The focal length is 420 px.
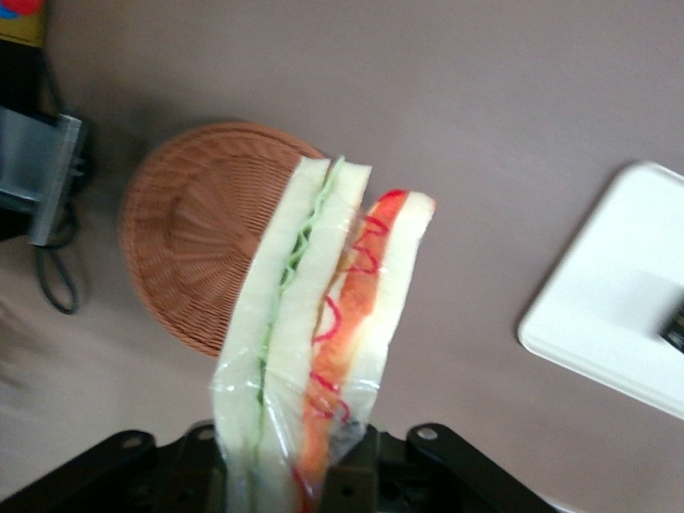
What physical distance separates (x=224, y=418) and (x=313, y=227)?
0.196 feet

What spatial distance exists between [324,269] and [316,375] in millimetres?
30

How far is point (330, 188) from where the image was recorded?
13.6 centimetres

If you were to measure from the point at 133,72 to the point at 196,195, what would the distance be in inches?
6.04

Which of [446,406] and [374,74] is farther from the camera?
[446,406]

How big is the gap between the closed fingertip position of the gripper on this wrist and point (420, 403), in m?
0.476

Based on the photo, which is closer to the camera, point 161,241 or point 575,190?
point 575,190

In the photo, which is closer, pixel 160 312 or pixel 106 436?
pixel 160 312

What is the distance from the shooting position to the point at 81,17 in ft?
1.503

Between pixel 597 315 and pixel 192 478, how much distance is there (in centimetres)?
57.3

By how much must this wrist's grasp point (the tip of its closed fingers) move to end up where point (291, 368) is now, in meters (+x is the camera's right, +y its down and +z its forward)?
(-0.002, -0.025, -0.056)

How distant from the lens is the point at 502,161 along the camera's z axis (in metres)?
0.480

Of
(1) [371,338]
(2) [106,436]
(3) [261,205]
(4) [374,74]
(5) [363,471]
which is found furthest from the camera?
(2) [106,436]

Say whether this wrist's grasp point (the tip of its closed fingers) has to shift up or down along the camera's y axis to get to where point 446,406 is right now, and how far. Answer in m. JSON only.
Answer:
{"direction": "down", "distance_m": 0.157}

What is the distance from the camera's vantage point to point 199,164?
483 millimetres

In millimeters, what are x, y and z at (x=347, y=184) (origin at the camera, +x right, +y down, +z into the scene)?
(1, -26, 137)

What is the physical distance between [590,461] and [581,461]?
0.012m

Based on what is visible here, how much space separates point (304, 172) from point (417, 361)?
1.573ft

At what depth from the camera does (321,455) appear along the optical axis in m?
0.103

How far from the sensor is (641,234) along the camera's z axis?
0.495 metres

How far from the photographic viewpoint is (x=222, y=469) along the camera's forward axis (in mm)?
97

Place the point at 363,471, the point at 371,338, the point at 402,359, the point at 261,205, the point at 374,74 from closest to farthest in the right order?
the point at 363,471, the point at 371,338, the point at 374,74, the point at 261,205, the point at 402,359

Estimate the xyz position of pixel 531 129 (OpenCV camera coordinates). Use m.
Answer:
(0.211, -0.149, 0.466)

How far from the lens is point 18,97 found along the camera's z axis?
1.513 ft

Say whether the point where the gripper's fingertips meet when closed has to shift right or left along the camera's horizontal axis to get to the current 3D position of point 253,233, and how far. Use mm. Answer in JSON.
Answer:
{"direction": "left", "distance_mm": 101}

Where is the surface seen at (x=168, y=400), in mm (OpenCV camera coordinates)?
(-268, 210, 627)

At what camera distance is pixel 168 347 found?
595 millimetres
